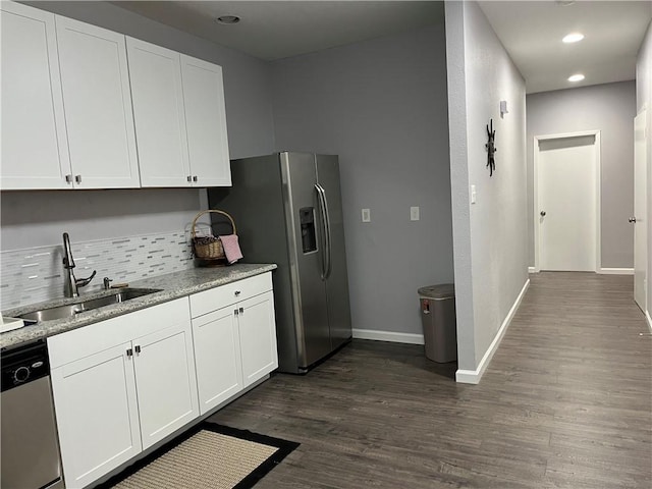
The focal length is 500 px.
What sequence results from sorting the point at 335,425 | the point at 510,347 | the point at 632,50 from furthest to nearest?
the point at 632,50 → the point at 510,347 → the point at 335,425

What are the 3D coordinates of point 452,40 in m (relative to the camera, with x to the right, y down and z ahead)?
(0.81, -1.31, 3.19)

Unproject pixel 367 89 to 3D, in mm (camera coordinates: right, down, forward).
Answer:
(361, -1358, 4344)

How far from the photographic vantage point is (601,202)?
277 inches

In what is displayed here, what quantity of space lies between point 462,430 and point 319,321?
151 centimetres

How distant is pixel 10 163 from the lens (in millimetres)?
2271

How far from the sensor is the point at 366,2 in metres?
3.44

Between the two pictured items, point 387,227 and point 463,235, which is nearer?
point 463,235

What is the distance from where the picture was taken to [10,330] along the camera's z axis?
2086mm

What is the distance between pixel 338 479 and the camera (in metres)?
2.37

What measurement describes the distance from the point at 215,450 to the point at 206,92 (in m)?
2.34

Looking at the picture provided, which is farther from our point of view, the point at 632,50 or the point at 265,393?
the point at 632,50

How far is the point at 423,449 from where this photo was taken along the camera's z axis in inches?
102

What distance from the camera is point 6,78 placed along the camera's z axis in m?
2.25

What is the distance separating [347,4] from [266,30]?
723mm

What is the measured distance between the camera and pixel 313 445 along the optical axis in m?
2.70

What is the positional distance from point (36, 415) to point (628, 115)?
296 inches

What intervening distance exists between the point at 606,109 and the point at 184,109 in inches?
240

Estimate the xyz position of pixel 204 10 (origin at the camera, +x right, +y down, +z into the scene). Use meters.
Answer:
(-0.82, -1.58, 3.35)

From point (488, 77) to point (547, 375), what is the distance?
7.59 ft

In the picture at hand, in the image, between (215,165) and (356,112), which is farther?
(356,112)

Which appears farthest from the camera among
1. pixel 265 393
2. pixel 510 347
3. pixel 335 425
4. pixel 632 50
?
pixel 632 50

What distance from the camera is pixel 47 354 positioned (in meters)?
2.08
